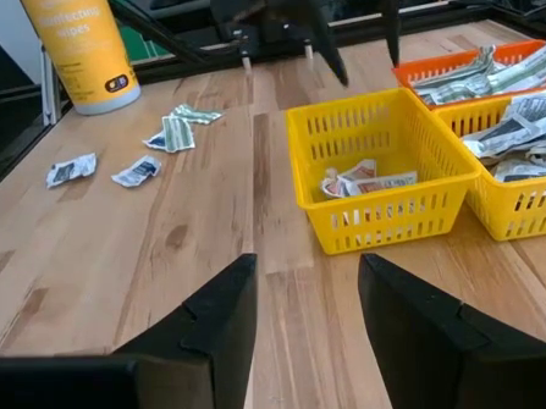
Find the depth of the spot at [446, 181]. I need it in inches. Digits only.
9.4
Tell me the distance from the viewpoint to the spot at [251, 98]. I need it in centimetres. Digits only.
55.4
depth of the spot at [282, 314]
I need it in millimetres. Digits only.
252
